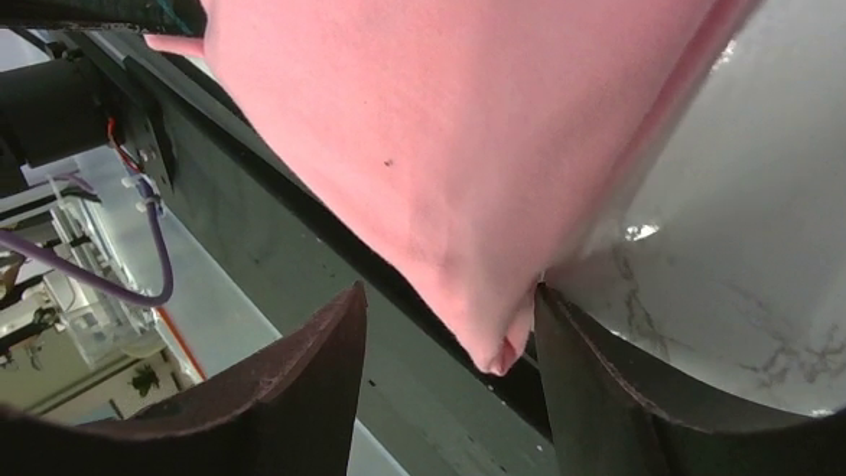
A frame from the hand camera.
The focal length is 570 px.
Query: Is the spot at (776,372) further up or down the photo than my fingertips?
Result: Down
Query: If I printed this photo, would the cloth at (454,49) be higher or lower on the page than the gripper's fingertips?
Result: Higher
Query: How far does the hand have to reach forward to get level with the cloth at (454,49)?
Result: Approximately 2.4 cm
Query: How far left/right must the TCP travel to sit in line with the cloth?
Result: Right: 0.1 cm
